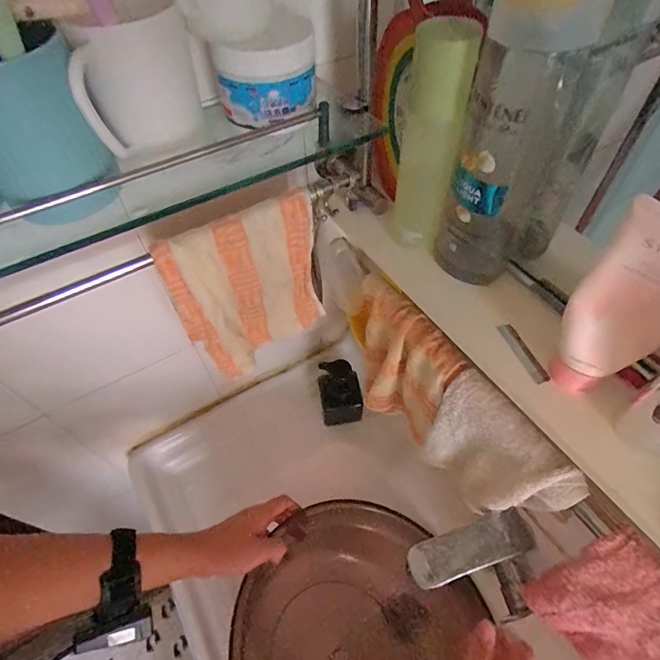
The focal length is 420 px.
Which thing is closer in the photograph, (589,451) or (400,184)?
(589,451)

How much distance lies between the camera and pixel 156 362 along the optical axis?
1.846 feet

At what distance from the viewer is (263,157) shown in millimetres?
340

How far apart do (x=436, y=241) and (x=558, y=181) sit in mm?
103

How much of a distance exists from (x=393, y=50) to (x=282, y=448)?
0.581 metres

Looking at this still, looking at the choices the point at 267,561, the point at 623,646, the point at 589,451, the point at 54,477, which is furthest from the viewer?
the point at 54,477

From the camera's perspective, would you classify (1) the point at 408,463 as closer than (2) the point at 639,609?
No

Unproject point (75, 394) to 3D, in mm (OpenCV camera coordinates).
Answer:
(-322, 82, 523)

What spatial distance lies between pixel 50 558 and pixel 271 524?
233 millimetres

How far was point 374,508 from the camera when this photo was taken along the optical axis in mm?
592

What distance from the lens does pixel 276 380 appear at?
73.4 centimetres

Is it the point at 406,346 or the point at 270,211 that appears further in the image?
the point at 406,346

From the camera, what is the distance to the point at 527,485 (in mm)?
363

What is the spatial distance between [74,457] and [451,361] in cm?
53.1

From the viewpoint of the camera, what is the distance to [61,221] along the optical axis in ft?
0.913

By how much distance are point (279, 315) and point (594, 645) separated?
456 mm

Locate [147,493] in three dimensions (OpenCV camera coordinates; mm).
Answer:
(-287, 257, 653)

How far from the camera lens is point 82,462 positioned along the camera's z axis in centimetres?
59.4

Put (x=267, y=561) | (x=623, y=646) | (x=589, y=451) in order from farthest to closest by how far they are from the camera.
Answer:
(x=267, y=561), (x=623, y=646), (x=589, y=451)

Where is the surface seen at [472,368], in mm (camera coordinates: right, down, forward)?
(136, 37, 405)

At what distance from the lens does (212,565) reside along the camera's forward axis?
1.474 feet

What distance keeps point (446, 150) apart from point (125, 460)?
2.006 feet

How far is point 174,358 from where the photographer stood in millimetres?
578
